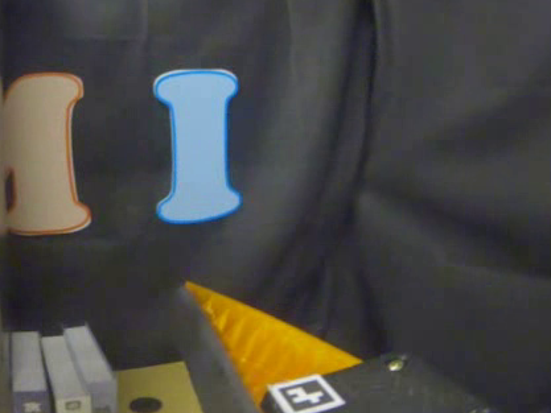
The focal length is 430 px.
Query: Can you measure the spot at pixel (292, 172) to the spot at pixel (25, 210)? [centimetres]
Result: ~52.6 centimetres.
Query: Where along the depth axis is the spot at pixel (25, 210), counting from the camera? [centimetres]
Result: ~62.0 centimetres.
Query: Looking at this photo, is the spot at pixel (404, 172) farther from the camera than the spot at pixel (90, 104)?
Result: Yes.
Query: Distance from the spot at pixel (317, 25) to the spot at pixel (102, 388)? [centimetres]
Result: ~83.5 centimetres.
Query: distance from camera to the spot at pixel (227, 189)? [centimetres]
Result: ~81.5 centimetres.
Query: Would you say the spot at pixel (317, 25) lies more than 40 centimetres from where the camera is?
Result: Yes.
